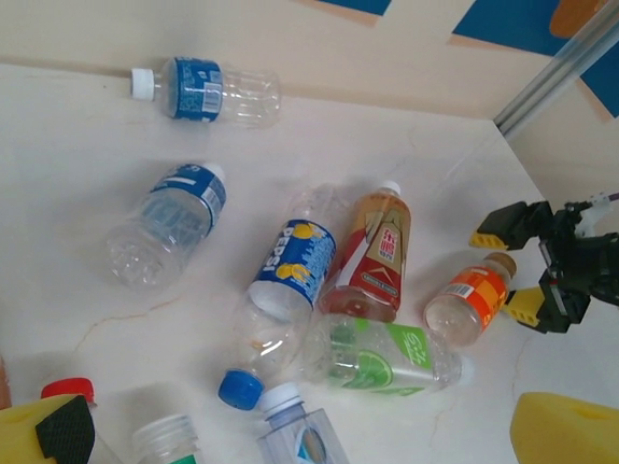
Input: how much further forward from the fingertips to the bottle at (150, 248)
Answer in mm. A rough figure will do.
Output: 206 mm
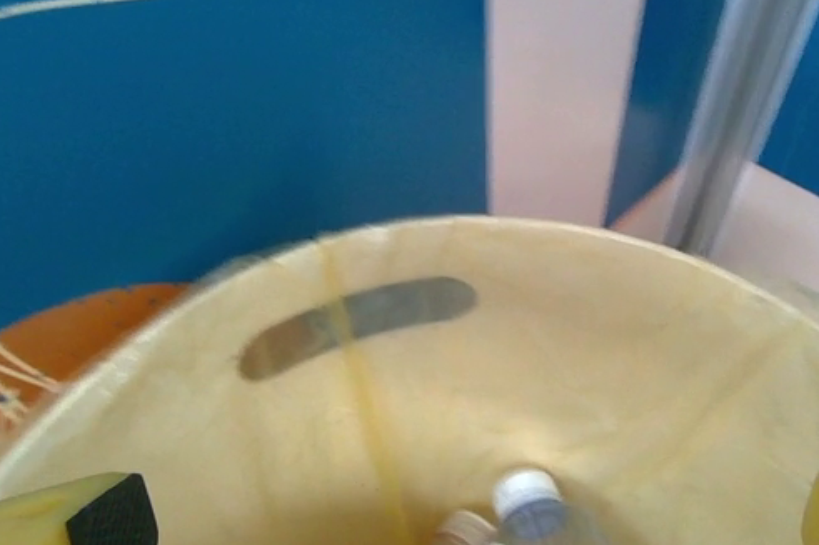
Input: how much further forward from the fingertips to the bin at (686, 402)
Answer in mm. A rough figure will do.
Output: 125 mm
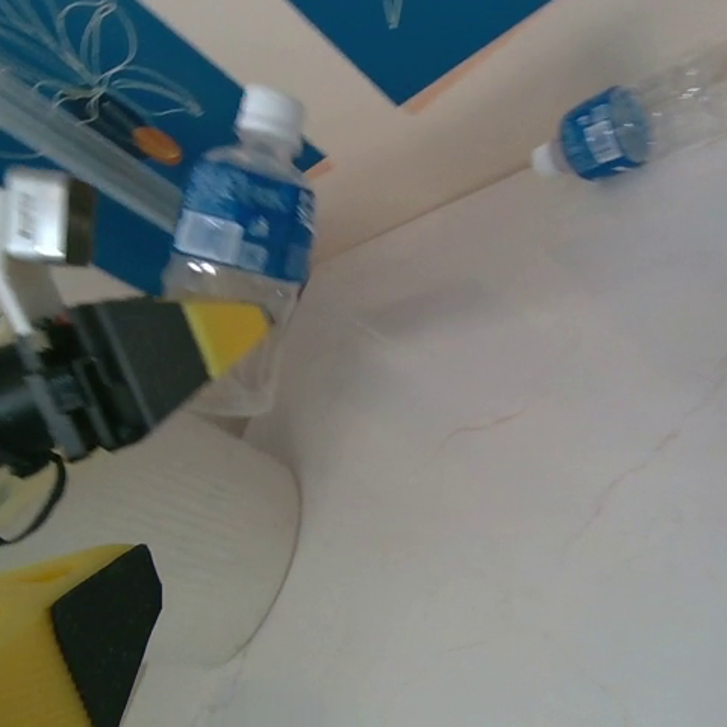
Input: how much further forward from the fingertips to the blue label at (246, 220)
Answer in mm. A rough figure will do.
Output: 207 mm
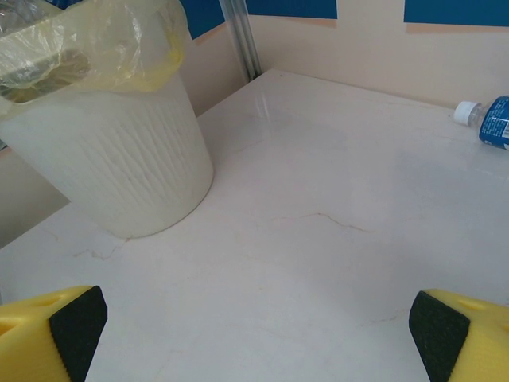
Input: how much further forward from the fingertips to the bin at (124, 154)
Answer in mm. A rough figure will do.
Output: 282 mm
